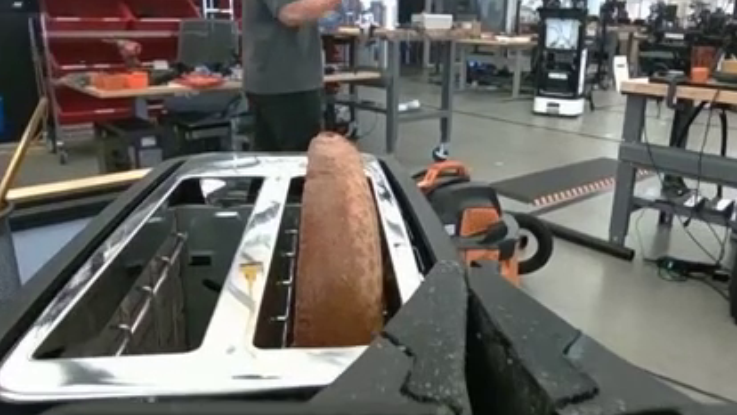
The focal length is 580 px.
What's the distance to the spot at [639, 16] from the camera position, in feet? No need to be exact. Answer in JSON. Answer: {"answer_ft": 16}
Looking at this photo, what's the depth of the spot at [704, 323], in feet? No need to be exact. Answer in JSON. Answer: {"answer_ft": 7}
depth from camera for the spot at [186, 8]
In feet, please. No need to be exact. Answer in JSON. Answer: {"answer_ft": 13}
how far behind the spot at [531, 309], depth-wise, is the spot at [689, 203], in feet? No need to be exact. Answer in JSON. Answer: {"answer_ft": 8}
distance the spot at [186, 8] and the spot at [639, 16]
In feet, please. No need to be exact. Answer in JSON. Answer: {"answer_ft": 12}
